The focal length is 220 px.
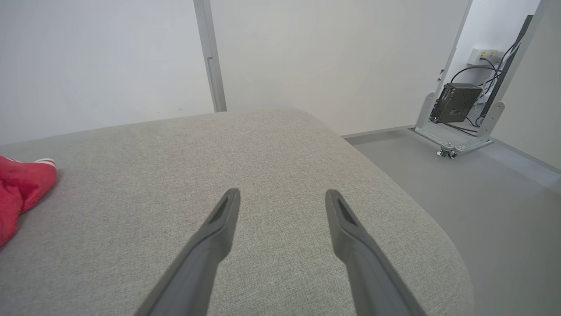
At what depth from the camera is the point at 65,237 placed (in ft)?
0.695

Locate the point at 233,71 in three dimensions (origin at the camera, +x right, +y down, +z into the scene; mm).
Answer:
(-145, -272, 684)

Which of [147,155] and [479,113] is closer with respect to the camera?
[147,155]

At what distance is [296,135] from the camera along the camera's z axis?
15.98 inches

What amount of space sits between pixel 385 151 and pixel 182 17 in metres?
1.005

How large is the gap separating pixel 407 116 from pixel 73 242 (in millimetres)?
1193

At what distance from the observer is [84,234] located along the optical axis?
0.707 ft

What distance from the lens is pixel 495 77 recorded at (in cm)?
115.1

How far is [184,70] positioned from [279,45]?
0.301 meters

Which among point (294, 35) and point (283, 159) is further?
point (294, 35)

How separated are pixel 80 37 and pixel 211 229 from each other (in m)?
0.698

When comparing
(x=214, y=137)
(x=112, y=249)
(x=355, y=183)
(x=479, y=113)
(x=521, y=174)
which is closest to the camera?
(x=112, y=249)

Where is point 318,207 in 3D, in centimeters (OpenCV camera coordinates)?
(4.7, 6.1, 25.8)

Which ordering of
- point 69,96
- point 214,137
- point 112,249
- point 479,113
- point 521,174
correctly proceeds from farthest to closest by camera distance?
point 479,113
point 521,174
point 69,96
point 214,137
point 112,249

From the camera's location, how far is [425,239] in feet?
0.773

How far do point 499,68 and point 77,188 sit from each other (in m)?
1.802

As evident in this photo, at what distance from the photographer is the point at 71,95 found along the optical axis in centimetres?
56.2

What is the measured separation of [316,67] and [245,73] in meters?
0.249

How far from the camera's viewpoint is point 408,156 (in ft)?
3.364

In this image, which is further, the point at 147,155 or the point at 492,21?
the point at 492,21

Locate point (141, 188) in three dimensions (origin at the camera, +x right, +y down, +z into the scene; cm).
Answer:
(-17.3, 4.0, 26.9)

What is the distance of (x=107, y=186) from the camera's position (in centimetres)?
26.9

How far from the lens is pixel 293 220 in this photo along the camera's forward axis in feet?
0.792
